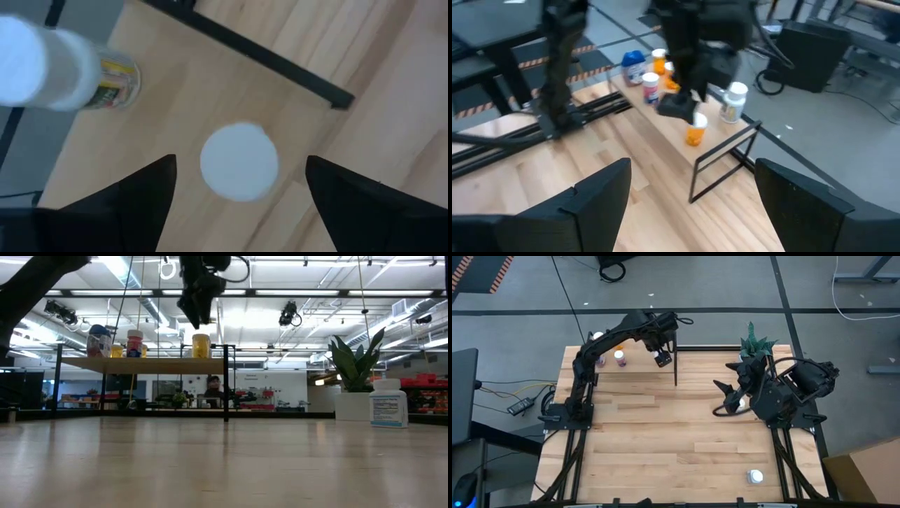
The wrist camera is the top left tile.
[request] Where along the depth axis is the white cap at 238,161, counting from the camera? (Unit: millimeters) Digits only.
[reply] 128
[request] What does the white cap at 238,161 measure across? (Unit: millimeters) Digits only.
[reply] 45
